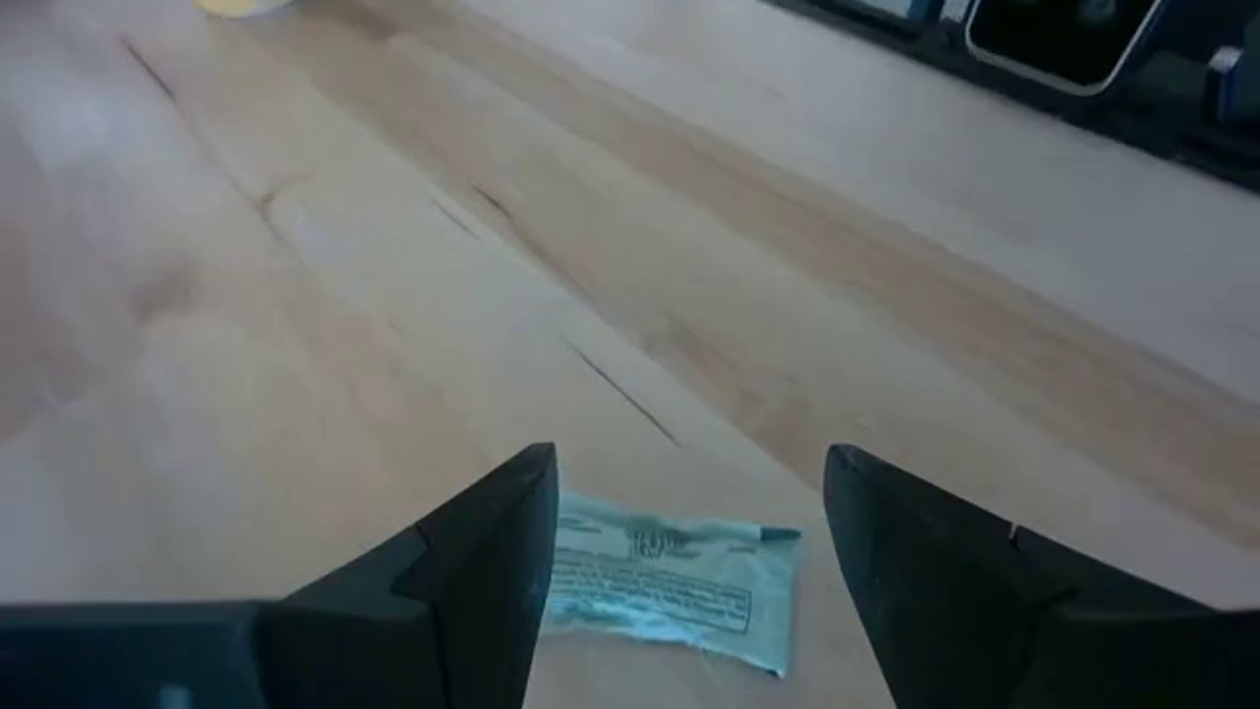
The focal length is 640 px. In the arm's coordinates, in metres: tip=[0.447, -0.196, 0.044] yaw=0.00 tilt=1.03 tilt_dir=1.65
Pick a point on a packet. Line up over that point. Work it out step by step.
Packet: pixel (662, 580)
Going straight down, the gripper lands at: (701, 522)
Error right in the image: about -0.008 m
Error up in the image: about -0.011 m
Image right, in the arm's axes = (cos(yaw), sin(yaw)) = (cos(0.00), sin(0.00)) = (1.000, 0.000)
Image up, in the arm's axes = (-sin(yaw), cos(yaw)) = (0.000, 1.000)
Move = error right * image right + error up * image up = -0.008 * (1.000, 0.000) + (-0.011) * (0.000, 1.000) = (-0.008, -0.011) m
Goal = tip + move = (0.447, -0.196) + (-0.008, -0.011) = (0.439, -0.207) m
Length of the move = sqrt((-0.008)^2 + (-0.011)^2) = 0.014 m
Lined up to begin with (within 0.02 m)? 0.014 < 0.02, so yes
